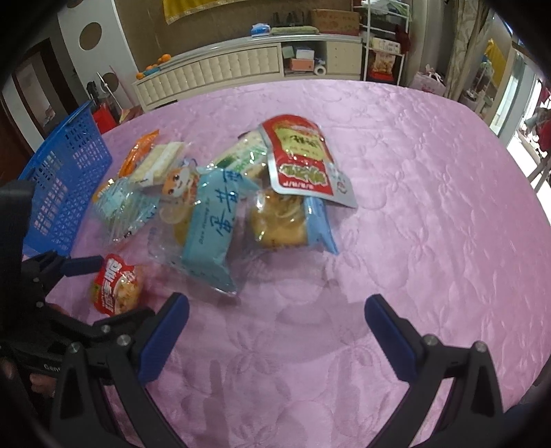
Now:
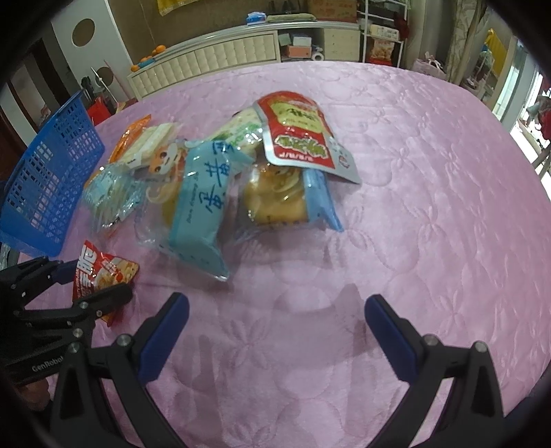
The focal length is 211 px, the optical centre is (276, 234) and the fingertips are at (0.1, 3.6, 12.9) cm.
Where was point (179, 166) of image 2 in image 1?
[192, 190]
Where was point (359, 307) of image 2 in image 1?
[353, 320]
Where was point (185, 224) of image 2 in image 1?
[197, 244]
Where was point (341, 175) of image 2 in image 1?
[339, 201]
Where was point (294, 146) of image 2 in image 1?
[297, 174]
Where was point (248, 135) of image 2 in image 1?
[254, 159]
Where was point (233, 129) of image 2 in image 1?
[240, 152]
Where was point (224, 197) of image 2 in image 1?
[233, 222]
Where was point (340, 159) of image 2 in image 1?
[338, 185]
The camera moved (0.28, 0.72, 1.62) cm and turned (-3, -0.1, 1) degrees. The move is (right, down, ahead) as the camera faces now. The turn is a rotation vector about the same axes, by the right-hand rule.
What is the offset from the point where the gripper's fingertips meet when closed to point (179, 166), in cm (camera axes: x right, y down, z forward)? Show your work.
Match in image 1: (192, 190)
Lens distortion: too large to triangulate
Depth ≈ 12.3 cm
Right of the camera ≈ -6.4 cm
Down from the camera ≈ -4.5 cm
Offset = (right, down, depth) - fingertips = (-6.4, -4.5, 12.3) - (0.1, 3.6, 12.9) = (-6.5, -8.1, -0.6) cm
Between the fingers? no
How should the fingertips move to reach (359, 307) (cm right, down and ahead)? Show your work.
Match in image 1: (353, 320)
Lens distortion: too large to triangulate
Depth ≈ 11.6 cm
Right of the camera ≈ 5.0 cm
Down from the camera ≈ 4.4 cm
Offset = (right, down, depth) - fingertips = (5.0, 4.4, 11.6) - (0.1, 3.6, 12.9) = (4.9, 0.8, -1.3) cm
Between the fingers? maybe
